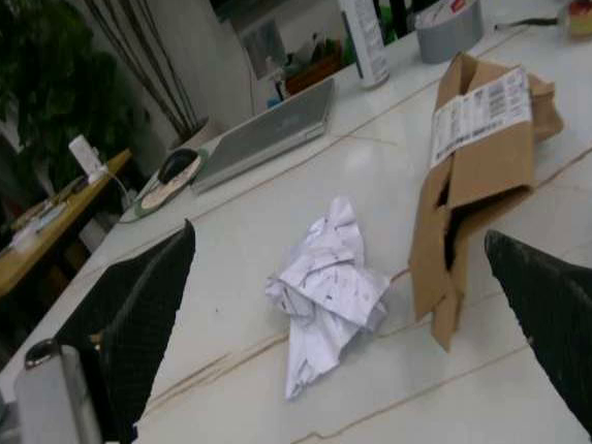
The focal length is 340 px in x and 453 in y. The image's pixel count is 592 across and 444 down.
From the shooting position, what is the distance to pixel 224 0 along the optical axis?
7.219ft

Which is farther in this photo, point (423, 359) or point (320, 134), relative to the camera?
point (320, 134)

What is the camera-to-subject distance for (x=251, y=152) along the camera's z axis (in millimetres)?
652

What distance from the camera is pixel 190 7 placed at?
2.386 m

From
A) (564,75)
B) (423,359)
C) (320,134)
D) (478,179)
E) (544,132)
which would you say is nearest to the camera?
(478,179)

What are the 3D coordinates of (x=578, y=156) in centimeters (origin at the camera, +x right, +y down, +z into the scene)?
(25.3, -4.4, 29.2)

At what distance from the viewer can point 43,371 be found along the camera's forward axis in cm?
6.4

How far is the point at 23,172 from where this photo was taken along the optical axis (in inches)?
100.30

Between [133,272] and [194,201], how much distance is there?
62.3cm

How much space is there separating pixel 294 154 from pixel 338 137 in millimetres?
84

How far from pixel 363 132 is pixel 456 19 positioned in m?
0.199

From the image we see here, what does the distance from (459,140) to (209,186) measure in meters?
0.531

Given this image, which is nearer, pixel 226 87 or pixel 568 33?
pixel 568 33

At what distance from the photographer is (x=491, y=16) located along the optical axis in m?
0.568

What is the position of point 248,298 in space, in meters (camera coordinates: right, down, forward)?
(-0.056, 0.068, 0.397)

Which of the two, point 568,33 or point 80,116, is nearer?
point 568,33

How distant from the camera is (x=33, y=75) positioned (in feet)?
7.370

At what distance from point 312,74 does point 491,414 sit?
2019 mm

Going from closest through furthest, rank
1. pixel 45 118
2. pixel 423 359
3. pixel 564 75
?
1. pixel 423 359
2. pixel 564 75
3. pixel 45 118

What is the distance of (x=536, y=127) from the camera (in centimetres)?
30.4

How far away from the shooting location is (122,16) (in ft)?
7.823

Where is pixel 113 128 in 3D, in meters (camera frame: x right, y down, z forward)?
(-1.373, -0.526, 2.547)

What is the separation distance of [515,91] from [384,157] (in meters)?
0.205
